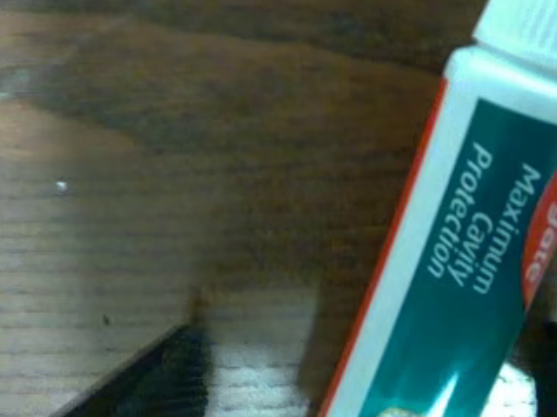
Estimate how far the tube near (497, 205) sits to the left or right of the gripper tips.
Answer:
1.8 cm to the right
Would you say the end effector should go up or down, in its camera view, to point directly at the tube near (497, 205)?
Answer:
Up
